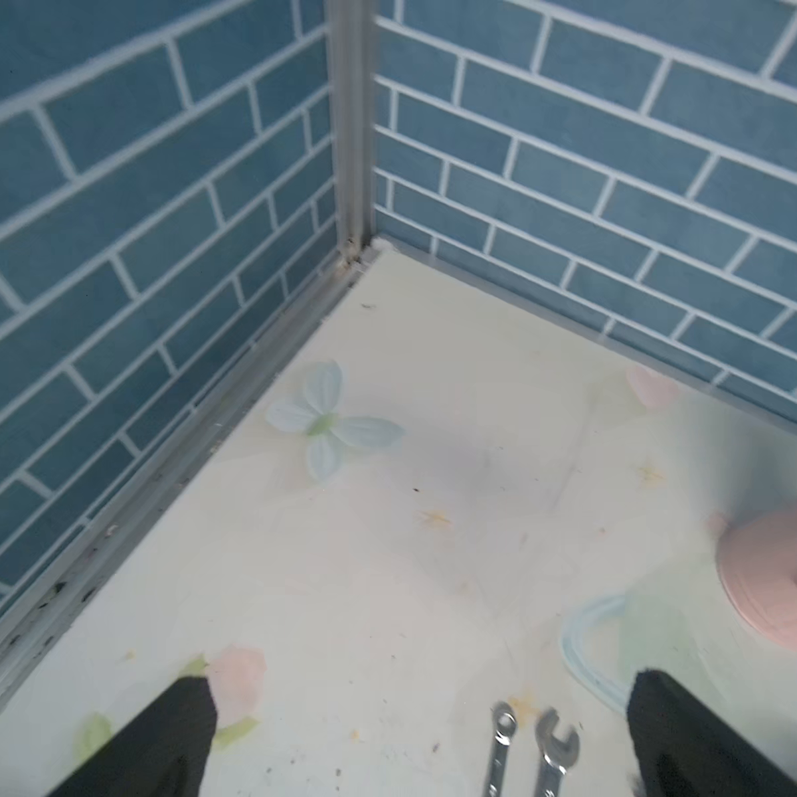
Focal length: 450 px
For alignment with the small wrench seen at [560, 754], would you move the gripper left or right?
right
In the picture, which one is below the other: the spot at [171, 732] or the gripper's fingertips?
the spot at [171, 732]
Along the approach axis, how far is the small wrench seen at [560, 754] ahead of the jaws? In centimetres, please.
about 10.3 cm
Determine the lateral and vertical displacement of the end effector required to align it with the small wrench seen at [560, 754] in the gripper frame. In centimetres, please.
8.9 cm right and 22.2 cm down
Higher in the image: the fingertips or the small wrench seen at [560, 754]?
the fingertips
